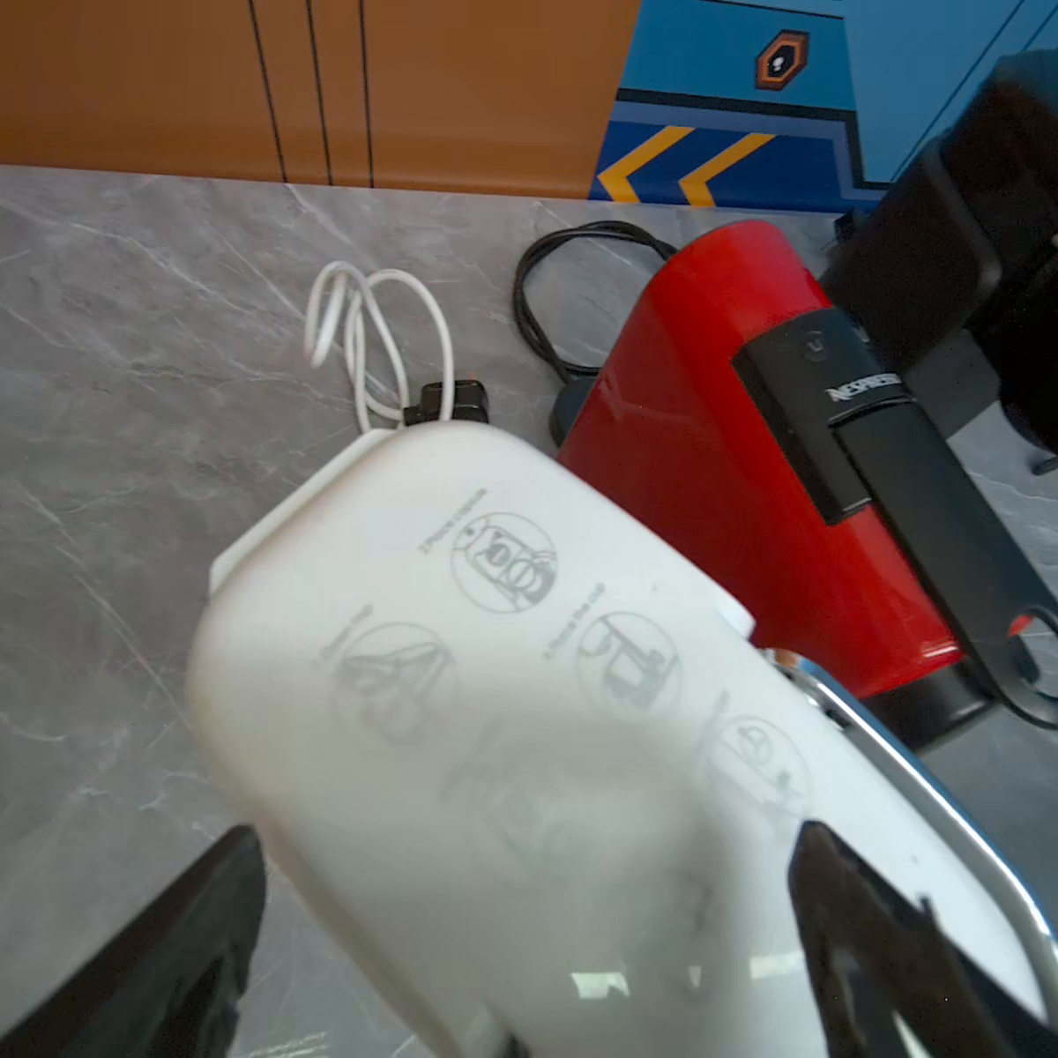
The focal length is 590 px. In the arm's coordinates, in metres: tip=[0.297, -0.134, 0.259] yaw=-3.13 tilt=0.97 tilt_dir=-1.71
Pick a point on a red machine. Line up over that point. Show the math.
Red machine: pixel (747, 431)
Spot straight below the gripper: (526, 855)
Offset right in the picture ≈ 0.103 m
Offset up in the picture ≈ 0.139 m
Picture right, in the arm's axes = (cos(yaw), sin(yaw)) = (cos(-3.13), sin(-3.13)) = (-1.000, -0.012)
Picture up, in the arm's axes = (-sin(yaw), cos(yaw)) = (0.012, -1.000)
Move = offset right · picture right + offset up · picture up = 0.103 · (-1.000, -0.012) + 0.139 · (0.012, -1.000) = (-0.101, -0.140) m
New position = tip + move = (0.297, -0.134) + (-0.101, -0.140) = (0.196, -0.274) m
Length of the move = √((-0.101)² + (-0.140)²) = 0.173 m
Lined up before moving (within 0.02 m)? 0.173 ≥ 0.02, so no
